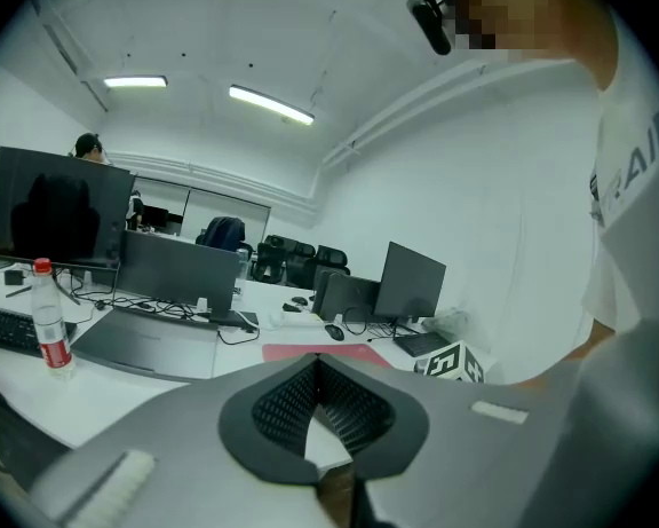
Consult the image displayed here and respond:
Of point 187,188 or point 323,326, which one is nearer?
point 323,326

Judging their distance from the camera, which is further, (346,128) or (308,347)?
(346,128)

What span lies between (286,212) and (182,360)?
366.1cm

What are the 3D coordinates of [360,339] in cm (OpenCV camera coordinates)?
(14.5, 34.0, 73.9)

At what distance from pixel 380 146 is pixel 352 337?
111.31 inches

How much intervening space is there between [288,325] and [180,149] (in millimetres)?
3885

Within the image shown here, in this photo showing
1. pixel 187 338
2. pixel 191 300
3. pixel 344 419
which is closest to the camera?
pixel 344 419

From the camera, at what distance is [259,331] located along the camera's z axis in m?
0.568

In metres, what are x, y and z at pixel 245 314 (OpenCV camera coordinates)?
(-0.334, 0.202, 0.626)

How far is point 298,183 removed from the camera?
333.9cm

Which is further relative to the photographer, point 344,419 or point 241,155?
point 241,155

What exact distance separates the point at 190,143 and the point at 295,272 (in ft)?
10.718

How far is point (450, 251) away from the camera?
127.5cm

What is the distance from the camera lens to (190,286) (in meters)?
0.531

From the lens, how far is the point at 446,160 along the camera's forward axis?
139.7 cm

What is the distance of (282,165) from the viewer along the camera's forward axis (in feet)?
10.320

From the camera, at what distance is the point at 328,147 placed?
3.224 m

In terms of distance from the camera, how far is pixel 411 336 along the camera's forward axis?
0.841 meters

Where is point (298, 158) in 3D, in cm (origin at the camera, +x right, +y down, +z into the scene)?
(-62.4, -220.2, 325.0)

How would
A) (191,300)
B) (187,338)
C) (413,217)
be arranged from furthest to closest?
(413,217) > (191,300) > (187,338)

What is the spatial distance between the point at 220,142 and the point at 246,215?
1.584 metres

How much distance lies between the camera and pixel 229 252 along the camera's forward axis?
58.3 centimetres

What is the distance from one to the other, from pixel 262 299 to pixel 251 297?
0.065 meters
